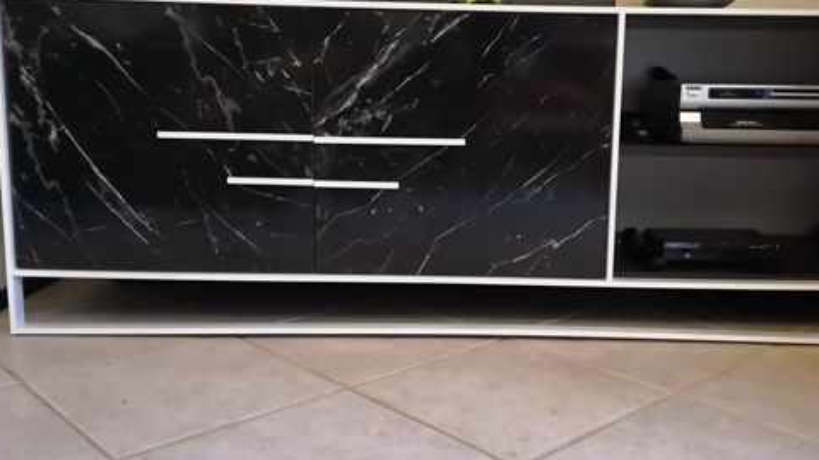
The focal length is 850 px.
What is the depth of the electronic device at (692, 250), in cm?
162.9
